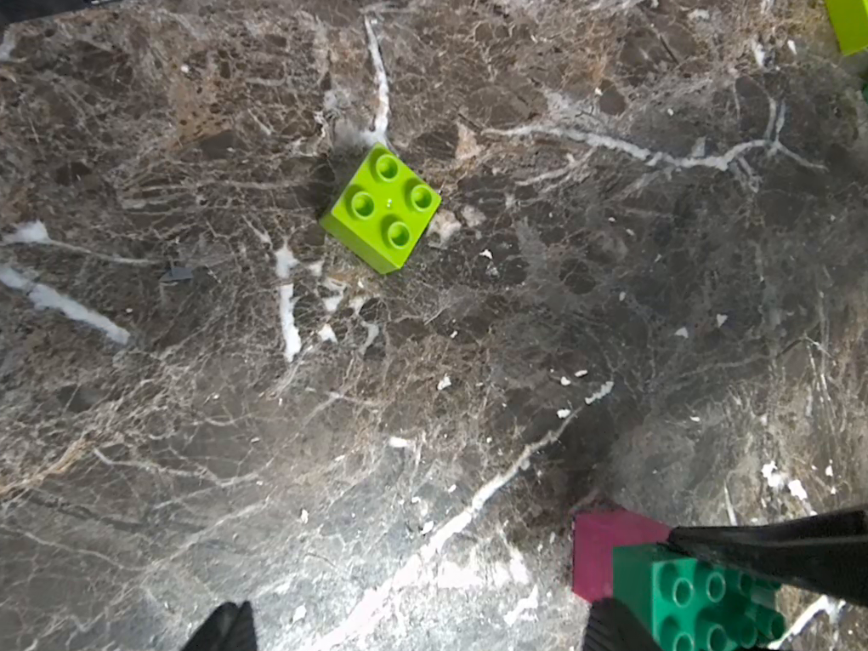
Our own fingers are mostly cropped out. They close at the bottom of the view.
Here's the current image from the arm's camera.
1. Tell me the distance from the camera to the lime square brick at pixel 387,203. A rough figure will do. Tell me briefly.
Maybe 206mm.
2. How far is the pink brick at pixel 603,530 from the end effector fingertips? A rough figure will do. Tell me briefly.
Something like 169mm.
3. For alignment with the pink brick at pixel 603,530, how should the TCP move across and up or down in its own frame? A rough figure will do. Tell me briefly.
Move 81mm right and 100mm down.
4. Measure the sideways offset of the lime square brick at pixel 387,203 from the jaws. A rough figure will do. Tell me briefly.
8mm left, more or less.
